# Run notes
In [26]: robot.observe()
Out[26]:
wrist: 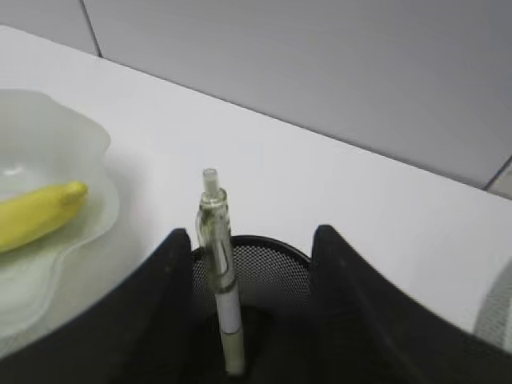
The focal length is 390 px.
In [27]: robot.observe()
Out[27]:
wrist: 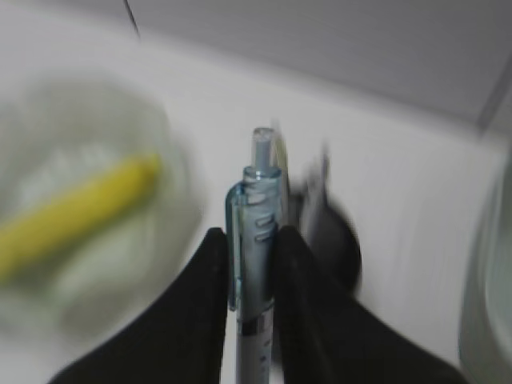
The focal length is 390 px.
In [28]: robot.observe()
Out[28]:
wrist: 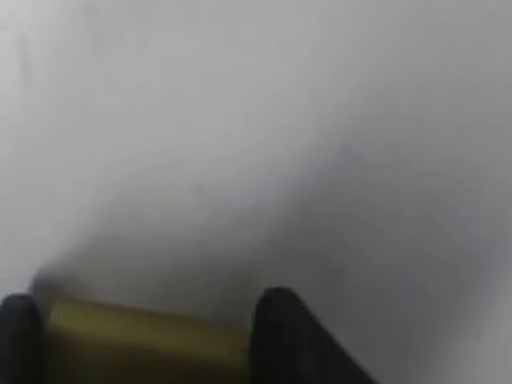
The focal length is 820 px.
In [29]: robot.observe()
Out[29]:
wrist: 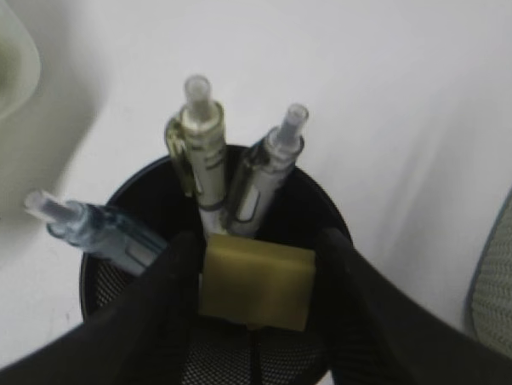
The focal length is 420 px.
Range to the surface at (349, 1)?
Approx. 0.213 meters.
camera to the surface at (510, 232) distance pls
Approx. 0.203 meters.
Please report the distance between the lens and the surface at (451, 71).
Approx. 0.213 meters.
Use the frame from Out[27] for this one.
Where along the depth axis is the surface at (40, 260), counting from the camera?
Approx. 0.262 meters.
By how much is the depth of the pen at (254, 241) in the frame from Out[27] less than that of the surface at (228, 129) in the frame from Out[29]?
0.106 meters.
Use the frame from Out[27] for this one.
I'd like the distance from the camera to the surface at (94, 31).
Approx. 0.365 meters.
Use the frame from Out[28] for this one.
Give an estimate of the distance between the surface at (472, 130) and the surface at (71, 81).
Approx. 0.050 meters.
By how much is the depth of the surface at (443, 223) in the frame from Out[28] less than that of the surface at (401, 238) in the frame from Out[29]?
0.098 meters.
